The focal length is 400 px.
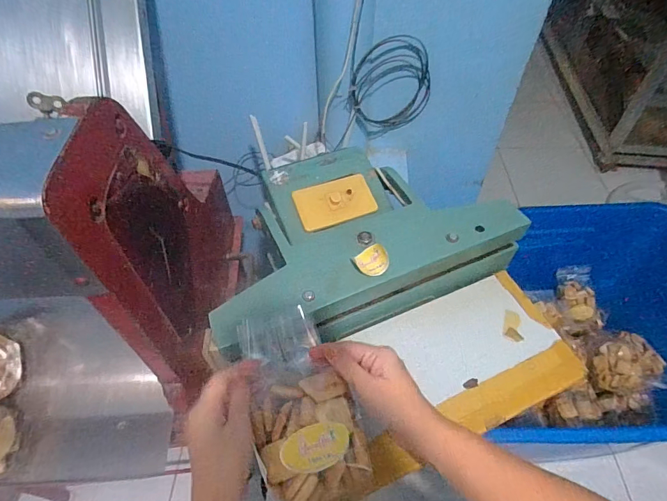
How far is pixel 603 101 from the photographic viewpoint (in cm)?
193.8

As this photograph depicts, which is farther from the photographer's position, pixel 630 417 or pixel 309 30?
pixel 630 417

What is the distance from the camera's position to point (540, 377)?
1.689ft

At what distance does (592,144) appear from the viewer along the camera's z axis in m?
1.99

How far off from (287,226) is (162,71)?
0.56 m

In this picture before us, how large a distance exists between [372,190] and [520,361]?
32.1 centimetres

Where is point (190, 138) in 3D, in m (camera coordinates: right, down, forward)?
(-0.358, -0.278, 1.008)

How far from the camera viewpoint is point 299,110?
94.6 cm

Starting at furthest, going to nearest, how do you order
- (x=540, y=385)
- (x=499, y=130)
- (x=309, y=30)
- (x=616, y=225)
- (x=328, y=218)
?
(x=616, y=225) → (x=499, y=130) → (x=309, y=30) → (x=328, y=218) → (x=540, y=385)

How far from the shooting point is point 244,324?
451mm

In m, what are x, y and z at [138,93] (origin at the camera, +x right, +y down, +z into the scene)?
(-0.301, -0.242, 0.622)

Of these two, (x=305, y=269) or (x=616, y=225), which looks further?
(x=616, y=225)

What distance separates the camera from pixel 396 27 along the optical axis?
2.598ft

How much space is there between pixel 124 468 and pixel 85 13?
0.70m

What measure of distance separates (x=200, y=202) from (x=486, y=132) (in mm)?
697

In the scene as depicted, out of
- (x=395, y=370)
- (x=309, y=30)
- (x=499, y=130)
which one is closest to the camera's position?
(x=395, y=370)

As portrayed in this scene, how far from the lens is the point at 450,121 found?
3.153ft

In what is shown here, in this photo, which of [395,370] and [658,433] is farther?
[658,433]

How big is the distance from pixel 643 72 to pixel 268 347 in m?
2.02

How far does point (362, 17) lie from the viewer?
752 millimetres

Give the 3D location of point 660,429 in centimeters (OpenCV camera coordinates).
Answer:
(83.6, 45.7, 103.0)

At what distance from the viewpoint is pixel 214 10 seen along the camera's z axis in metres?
0.81

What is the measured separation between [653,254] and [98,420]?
1309mm
